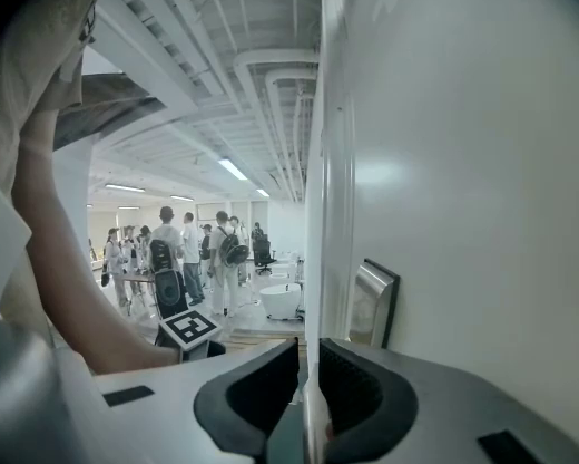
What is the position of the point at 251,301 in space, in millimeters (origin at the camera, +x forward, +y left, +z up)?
(3304, 828, -1437)

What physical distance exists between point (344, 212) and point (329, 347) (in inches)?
8.28

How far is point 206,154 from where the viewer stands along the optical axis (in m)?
2.701

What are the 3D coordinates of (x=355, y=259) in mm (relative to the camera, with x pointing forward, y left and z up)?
(215, -90, -36)

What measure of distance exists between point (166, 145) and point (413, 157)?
3315 millimetres

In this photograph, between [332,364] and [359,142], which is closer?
[332,364]

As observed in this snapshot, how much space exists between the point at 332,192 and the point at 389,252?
0.192 m

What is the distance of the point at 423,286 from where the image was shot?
0.080 m

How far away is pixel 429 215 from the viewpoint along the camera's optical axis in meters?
0.081

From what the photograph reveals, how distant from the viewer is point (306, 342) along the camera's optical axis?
172.6 cm

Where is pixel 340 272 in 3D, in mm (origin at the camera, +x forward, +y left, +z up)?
(264, -84, -67)

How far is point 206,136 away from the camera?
2424mm

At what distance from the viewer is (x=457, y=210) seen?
0.196 ft

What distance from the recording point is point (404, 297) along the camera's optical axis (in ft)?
0.318

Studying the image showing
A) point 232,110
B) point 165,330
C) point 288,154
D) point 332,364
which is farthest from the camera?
point 288,154

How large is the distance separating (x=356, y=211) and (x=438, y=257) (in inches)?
6.05

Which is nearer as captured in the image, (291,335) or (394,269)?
(394,269)

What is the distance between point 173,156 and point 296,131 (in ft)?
7.832

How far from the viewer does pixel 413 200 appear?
9.7 centimetres

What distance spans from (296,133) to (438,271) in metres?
1.970

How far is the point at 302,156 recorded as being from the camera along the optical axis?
2.549 metres

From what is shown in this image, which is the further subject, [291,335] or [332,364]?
[291,335]

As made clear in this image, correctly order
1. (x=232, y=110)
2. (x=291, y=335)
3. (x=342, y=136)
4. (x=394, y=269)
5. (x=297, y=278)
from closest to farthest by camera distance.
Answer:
(x=394, y=269) < (x=342, y=136) < (x=232, y=110) < (x=291, y=335) < (x=297, y=278)
